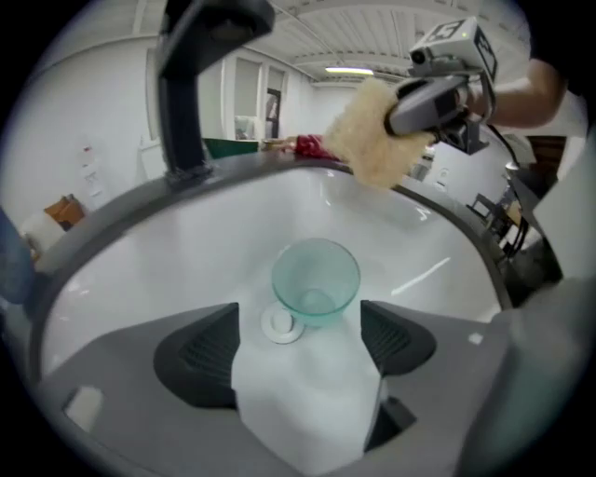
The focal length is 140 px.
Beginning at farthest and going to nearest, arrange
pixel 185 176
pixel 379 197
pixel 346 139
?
pixel 379 197, pixel 185 176, pixel 346 139

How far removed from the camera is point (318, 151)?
0.257 meters

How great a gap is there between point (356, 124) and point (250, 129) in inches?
162.50

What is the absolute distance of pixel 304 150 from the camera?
26.1 centimetres

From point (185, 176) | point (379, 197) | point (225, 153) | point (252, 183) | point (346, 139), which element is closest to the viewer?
point (346, 139)

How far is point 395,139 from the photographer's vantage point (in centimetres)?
9.7

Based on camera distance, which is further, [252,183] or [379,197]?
[379,197]

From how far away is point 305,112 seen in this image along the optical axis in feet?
11.972

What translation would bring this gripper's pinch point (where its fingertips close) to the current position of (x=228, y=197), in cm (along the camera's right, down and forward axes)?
(-8.7, -9.4, 3.1)

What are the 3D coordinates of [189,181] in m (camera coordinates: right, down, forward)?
(-0.119, -0.058, 0.121)

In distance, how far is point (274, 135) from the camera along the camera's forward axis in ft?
12.284

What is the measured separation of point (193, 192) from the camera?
11.5 cm

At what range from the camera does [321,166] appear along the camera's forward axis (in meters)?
0.253

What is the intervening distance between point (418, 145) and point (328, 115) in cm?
507.7

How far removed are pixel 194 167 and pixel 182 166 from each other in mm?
14

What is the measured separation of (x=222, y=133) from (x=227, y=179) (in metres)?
3.550

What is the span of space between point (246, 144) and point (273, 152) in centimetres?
292.7

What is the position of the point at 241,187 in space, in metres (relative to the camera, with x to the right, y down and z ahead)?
(-0.072, -0.058, 0.157)

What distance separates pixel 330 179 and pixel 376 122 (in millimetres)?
157

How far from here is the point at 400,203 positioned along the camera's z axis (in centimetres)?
19.8

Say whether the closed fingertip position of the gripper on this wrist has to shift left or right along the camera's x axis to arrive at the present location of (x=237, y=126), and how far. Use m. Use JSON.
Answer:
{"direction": "left", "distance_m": 1.496}

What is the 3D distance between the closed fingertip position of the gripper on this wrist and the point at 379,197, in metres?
0.198

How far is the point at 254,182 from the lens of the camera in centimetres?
17.2

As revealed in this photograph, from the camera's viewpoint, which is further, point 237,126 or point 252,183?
point 237,126

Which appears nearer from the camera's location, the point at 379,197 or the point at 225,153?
the point at 379,197

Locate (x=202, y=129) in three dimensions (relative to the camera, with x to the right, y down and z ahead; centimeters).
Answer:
(-196.0, -209.9, 205.2)
